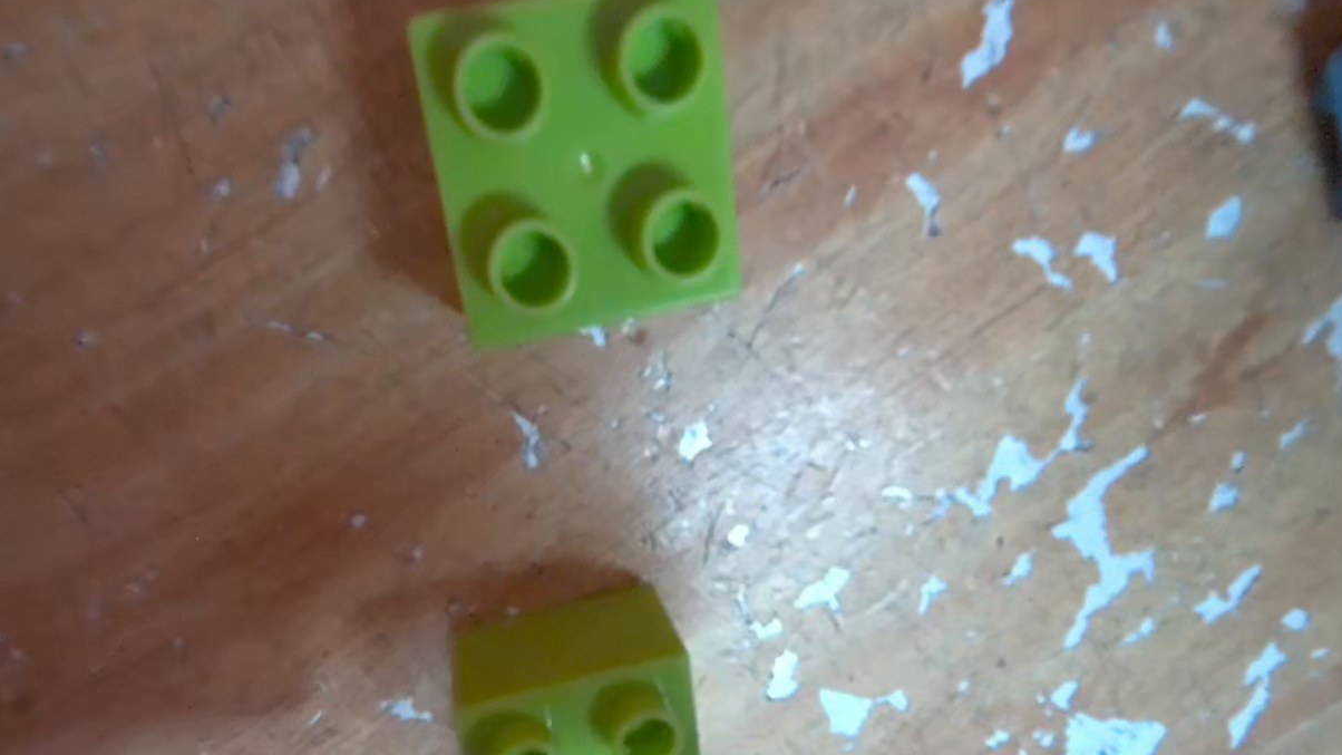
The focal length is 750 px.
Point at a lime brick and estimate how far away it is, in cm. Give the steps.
Pixel: (570, 86)
Edges: (438, 183), (729, 137)
Size in the image = √((729 - 438)² + (183 - 137)²) = 295 px
Physical size ≈ 3.1 cm
Depth = focal length · physical size / size in the image = 750 · 3.1 / 295 = 7.9 cm
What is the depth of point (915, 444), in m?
0.117
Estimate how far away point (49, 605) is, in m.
0.101
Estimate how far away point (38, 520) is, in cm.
9.8
